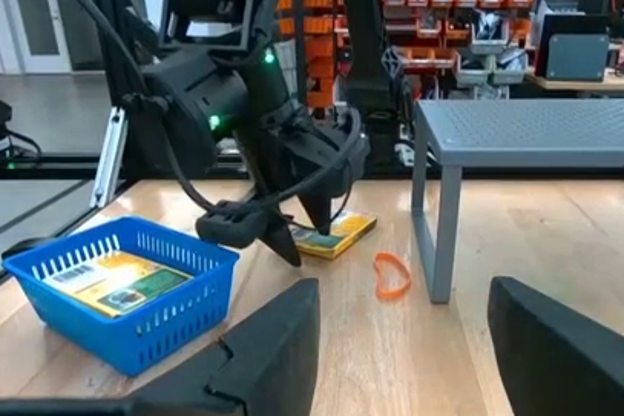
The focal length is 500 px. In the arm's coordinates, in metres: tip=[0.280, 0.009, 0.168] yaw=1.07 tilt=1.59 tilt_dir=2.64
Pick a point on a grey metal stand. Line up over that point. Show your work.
Grey metal stand: at (598, 126)
Going straight down, the gripper lands: below the image
Offset right in the image ≈ 0.200 m
Offset up in the image ≈ 0.327 m
Image right, in the arm's axes = (cos(yaw), sin(yaw)) = (cos(1.07), sin(1.07)) = (0.480, 0.877)
Image up, in the arm's axes = (-sin(yaw), cos(yaw)) = (-0.877, 0.480)
Move = offset right · image right + offset up · image up = 0.200 · (0.480, 0.877) + 0.327 · (-0.877, 0.480) = (-0.191, 0.332) m
Goal = tip + move = (0.280, 0.009) + (-0.191, 0.332) = (0.089, 0.341) m
Length of the move = √((-0.191)² + 0.332²) = 0.383 m
Lined up already (within 0.02 m)? 0.383 ≥ 0.02, so no
